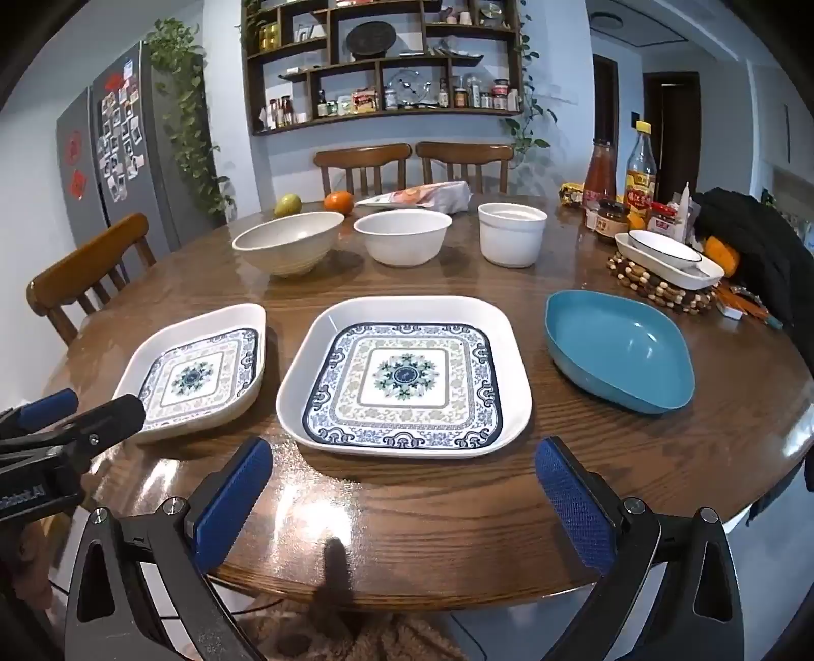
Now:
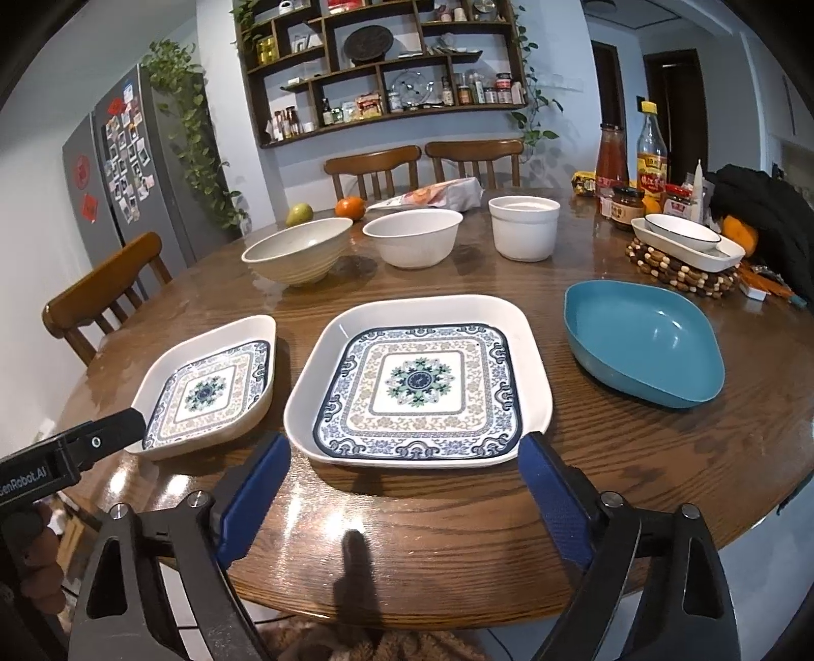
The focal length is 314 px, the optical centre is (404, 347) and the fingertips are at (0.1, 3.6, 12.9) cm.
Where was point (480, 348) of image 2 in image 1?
[463, 347]
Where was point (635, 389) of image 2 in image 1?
[608, 394]
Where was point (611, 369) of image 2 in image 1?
[587, 374]
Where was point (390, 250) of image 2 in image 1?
[379, 248]
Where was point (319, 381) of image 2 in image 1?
[308, 371]
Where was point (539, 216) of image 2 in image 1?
[526, 225]
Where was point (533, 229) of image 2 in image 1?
[519, 237]
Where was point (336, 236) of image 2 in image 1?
[326, 230]
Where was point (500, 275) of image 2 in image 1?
[483, 279]
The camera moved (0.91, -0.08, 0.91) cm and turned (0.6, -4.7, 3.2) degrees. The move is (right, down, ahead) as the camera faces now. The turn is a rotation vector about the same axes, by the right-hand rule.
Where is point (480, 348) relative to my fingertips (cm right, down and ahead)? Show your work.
Match in image 1: (463, 347)
Lens distortion: small
Corrected for the turn = (463, 347) rotated by (-0.6, 4.7, -3.2) degrees = (490, 346)
Shift in x = 490 − 480 = 10 px
Pixels from centre = 490 − 404 = 86 px
Depth = (focal length × move right − pixels from centre × move ahead) ÷ shift = (314 × 0.91 − 86 × 0.91) ÷ 10 = (285.74 − 78.26) ÷ 10 = 207.48 ÷ 10 = 20.7 cm
Right of the camera = (x − centre x) × depth ÷ focal length = (480 − 404) × 20.7 ÷ 314 = 5.0 cm
Down from the camera = (y − centre y) × depth ÷ focal length = (348 − 347) × 20.7 ÷ 314 = 0.1 cm
From the fingertips = (right, down, depth) − fingertips = (5.0, 0.1, 20.7) − (0.1, 3.6, 12.9) = (4.9, -3.5, 7.8) cm
Would the fingertips close on that exact spot? no
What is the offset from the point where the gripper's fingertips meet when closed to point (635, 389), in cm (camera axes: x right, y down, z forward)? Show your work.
Match in image 1: (608, 394)
Lens distortion: too large to triangulate
Estimated depth ≈ 14.0 cm
Right of the camera ≈ 12.9 cm
Down from the camera ≈ 2.4 cm
From the fingertips = (right, down, depth) − fingertips = (12.9, 2.4, 14.0) − (0.1, 3.6, 12.9) = (12.8, -1.2, 1.1) cm
Would the fingertips close on that exact spot? no
